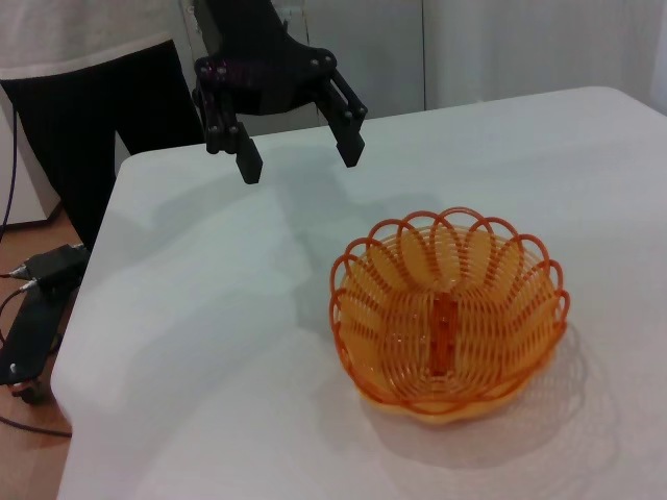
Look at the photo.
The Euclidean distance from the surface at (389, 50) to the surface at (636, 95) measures 106 cm.
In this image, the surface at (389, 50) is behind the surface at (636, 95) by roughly 96 cm.
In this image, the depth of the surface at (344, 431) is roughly 36 cm.
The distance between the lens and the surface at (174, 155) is 72 cm.
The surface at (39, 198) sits 201 cm from the camera.
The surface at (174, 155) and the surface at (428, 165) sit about 29 cm from each other.
